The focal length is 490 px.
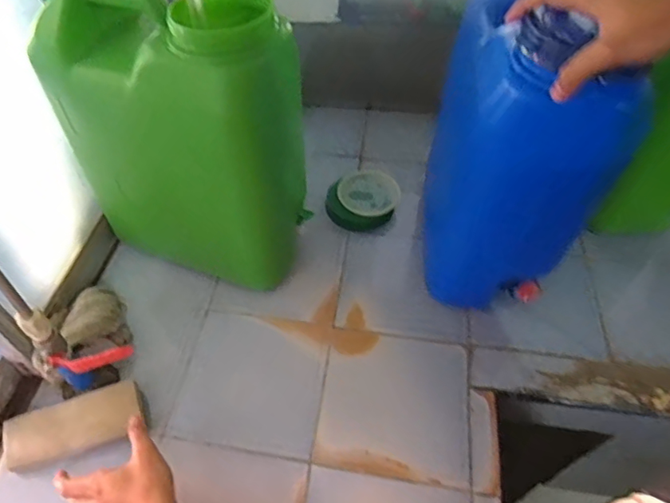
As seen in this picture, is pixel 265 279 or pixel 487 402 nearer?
pixel 487 402

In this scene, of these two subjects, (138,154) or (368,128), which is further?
(368,128)

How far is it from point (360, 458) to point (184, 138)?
45.4cm

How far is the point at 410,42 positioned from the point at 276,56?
52.7 cm

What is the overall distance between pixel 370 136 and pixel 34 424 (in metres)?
0.80

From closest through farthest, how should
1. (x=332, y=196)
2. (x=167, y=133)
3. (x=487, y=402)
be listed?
1. (x=167, y=133)
2. (x=487, y=402)
3. (x=332, y=196)

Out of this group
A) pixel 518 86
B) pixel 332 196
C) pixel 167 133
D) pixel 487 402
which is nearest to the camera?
pixel 518 86

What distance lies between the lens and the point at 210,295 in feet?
2.60

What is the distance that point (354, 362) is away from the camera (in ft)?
2.36

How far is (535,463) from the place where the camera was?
0.98 meters

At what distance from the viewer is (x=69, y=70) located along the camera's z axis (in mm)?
562

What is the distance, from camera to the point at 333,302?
30.61 inches

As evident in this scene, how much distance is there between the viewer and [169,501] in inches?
19.16

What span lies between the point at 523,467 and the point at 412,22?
90.0 centimetres

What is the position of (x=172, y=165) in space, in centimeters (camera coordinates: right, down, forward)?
(-20.7, -10.9, 61.3)

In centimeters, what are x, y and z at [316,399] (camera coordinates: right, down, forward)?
(-2.7, 20.3, 67.4)

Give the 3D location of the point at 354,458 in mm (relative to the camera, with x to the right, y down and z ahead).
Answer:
(24, 266, 633)

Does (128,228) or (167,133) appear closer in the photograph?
(167,133)

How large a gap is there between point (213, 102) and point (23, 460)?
506 millimetres

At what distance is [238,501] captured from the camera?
0.59 m

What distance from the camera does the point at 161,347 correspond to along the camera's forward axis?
0.72 m

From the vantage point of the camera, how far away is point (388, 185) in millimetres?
918

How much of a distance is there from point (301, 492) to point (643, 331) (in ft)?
1.79
